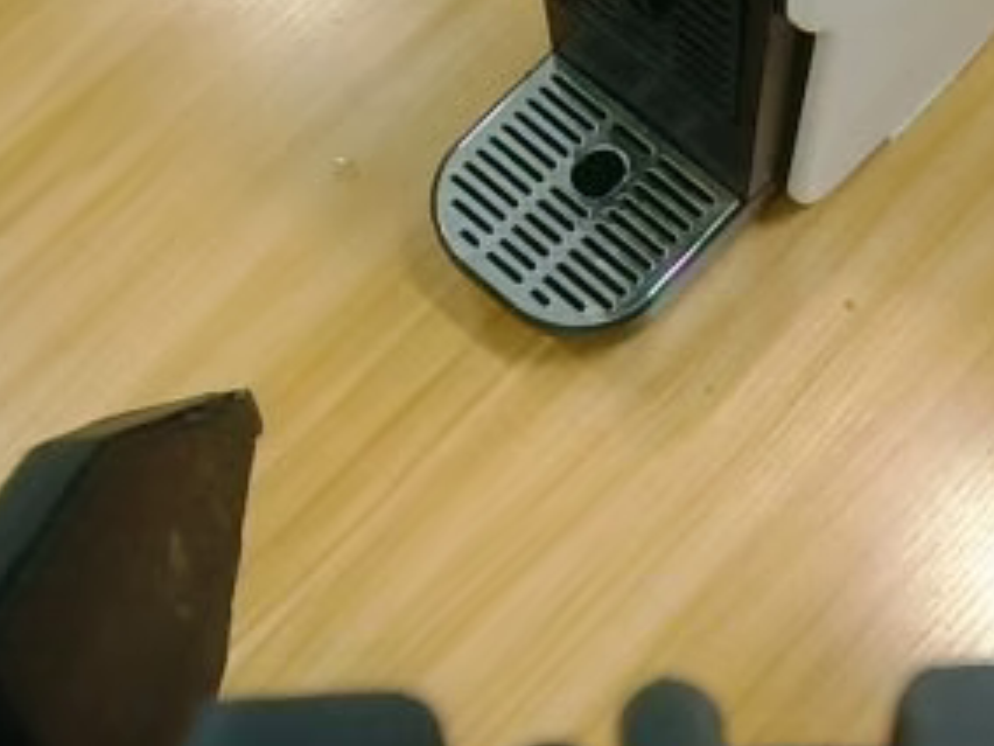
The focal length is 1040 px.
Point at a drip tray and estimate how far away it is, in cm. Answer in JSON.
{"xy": [572, 211], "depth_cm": 32.8}
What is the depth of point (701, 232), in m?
0.33
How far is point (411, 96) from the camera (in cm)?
36.9
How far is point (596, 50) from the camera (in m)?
0.32
